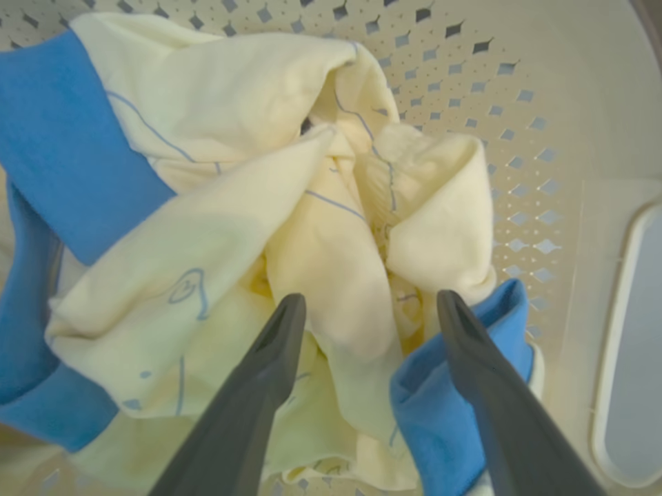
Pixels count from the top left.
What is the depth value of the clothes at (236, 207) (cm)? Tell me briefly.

Roughly 10.1 centimeters.

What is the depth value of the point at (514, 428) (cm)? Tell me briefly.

Roughly 5.9 centimeters.

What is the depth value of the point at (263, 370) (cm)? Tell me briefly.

Roughly 7.6 centimeters.

